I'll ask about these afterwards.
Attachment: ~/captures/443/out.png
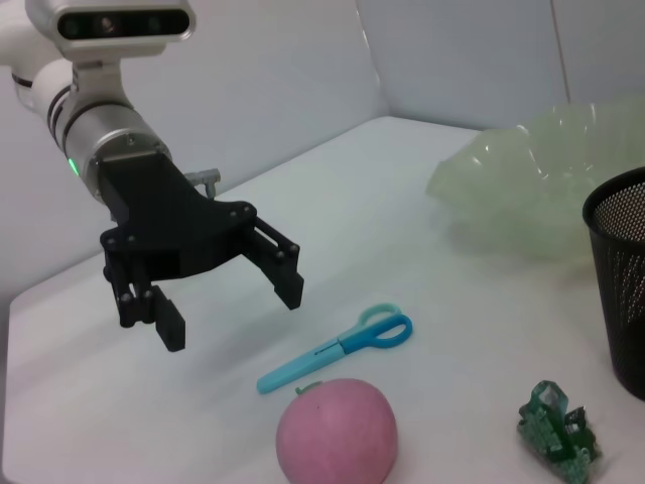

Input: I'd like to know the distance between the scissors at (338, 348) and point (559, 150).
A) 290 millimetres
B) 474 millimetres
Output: A) 290 millimetres
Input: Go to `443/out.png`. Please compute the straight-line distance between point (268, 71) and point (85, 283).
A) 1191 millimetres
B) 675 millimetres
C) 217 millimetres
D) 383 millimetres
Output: D) 383 millimetres
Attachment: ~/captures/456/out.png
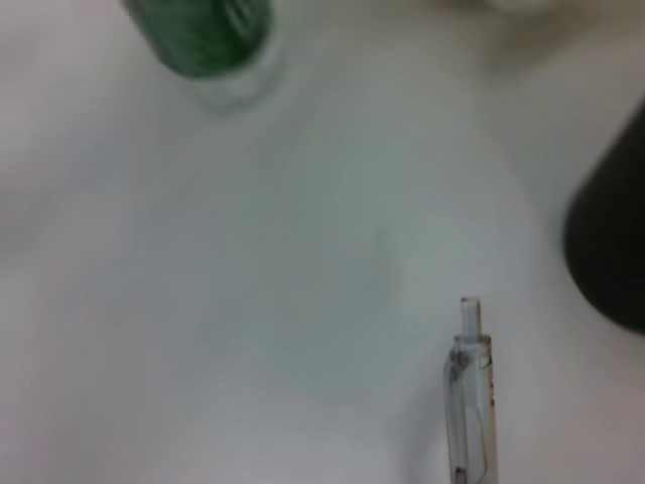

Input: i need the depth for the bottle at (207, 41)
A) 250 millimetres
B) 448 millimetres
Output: A) 250 millimetres
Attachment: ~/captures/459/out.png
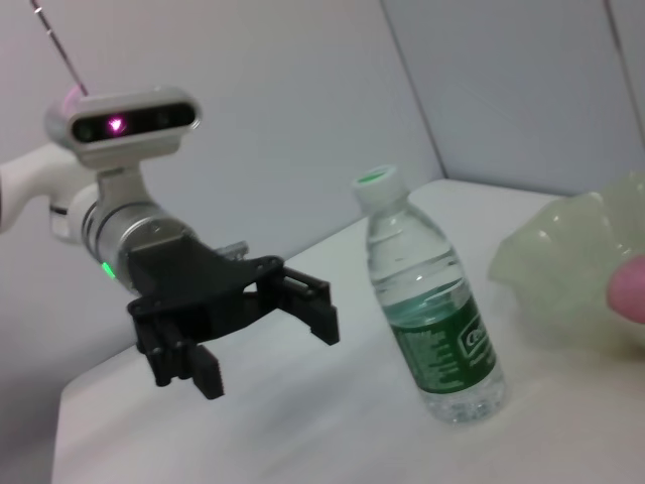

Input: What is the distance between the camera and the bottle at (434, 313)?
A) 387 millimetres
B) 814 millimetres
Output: A) 387 millimetres
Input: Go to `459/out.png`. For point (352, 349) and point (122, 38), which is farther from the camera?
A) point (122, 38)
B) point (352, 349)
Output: A) point (122, 38)
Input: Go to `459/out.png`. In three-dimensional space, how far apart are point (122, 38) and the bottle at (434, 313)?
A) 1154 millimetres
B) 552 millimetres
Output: B) 552 millimetres
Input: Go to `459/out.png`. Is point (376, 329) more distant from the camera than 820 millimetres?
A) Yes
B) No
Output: B) No
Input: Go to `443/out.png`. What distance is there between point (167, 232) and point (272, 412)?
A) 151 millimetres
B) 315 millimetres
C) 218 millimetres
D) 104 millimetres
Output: A) 151 millimetres
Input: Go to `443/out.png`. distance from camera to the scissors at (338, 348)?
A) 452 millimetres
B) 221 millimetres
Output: A) 452 millimetres
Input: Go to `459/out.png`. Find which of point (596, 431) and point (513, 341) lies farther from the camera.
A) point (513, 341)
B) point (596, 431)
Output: A) point (513, 341)
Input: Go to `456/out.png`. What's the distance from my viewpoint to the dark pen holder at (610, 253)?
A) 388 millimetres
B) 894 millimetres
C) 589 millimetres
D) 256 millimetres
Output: D) 256 millimetres
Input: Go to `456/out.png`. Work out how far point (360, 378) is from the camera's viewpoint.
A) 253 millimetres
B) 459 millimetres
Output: A) 253 millimetres
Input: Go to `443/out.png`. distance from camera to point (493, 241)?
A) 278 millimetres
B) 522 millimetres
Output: B) 522 millimetres
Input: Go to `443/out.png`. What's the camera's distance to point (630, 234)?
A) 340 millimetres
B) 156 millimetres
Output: A) 340 millimetres
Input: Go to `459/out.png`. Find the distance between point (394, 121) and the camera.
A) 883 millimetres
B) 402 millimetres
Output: A) 883 millimetres
